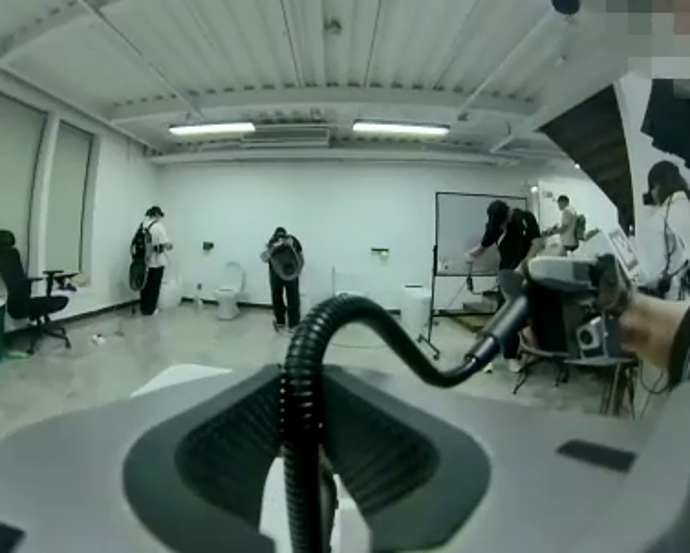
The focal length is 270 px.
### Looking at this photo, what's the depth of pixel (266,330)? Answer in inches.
129in

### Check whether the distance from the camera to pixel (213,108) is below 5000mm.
yep

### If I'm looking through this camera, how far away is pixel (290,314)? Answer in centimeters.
323cm

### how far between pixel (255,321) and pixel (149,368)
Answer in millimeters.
1685mm

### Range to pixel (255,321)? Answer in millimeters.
3550mm

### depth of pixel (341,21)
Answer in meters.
1.53m

